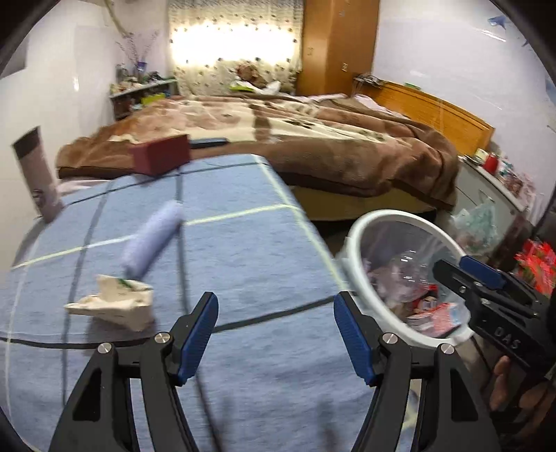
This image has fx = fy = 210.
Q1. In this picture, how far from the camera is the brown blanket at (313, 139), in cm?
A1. 63.8

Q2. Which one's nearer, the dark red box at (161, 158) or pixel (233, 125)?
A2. dark red box at (161, 158)

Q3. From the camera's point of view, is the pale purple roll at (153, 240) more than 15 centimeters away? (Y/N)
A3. Y.

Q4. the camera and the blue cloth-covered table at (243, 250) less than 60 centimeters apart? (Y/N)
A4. Y.

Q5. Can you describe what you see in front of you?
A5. I see a table with a blue checked cloth holding a crumpled cream item, a pale purple roll and a dark red box, with a white bin of rubbish to the right and a bed with a brown blanket behind.

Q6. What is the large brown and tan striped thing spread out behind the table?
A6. A blanket on a bed

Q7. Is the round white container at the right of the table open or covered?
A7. Open, with things inside

